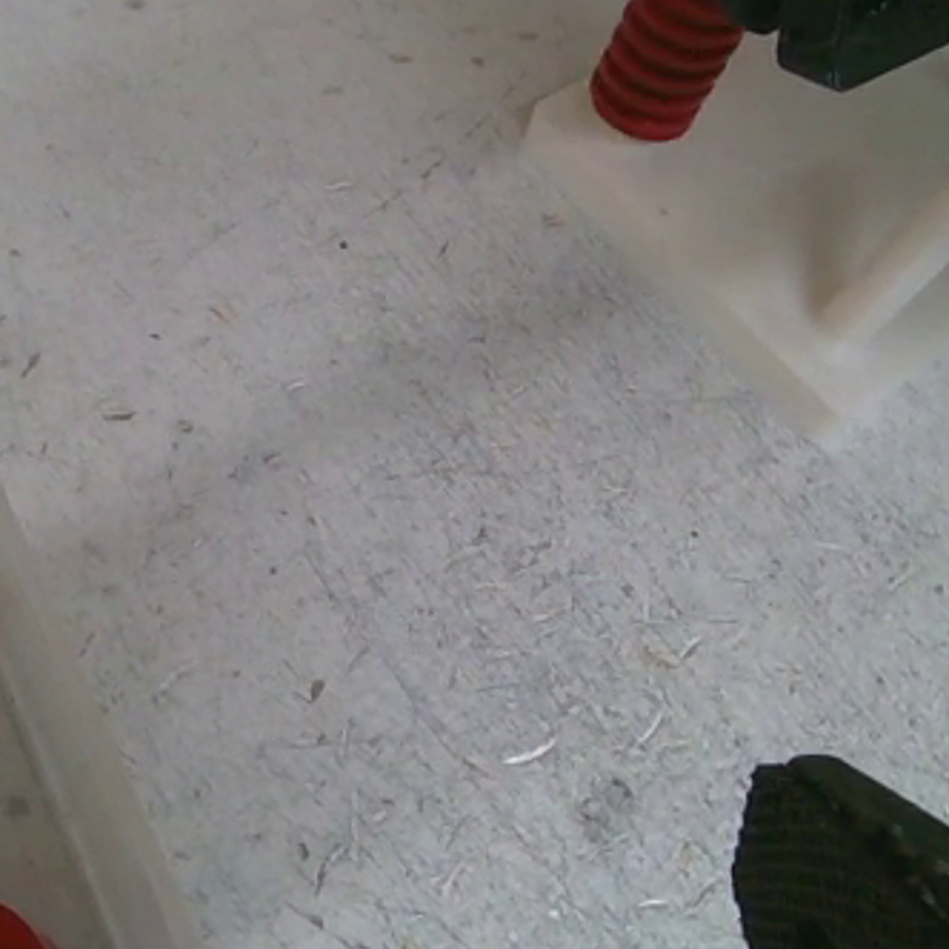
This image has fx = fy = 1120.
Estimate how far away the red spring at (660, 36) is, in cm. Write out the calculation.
Real span: about 2.8 cm
Edges: (623, 18), (723, 68)
Span in the image = sqrt((723 - 623)^2 + (68 - 18)^2) = 112 px
Depth = focal length * real span / span in the image = 1120 * 2.8 / 112 = 28.0 cm
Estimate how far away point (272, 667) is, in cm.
23.9
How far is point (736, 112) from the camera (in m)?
0.333
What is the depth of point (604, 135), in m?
0.307
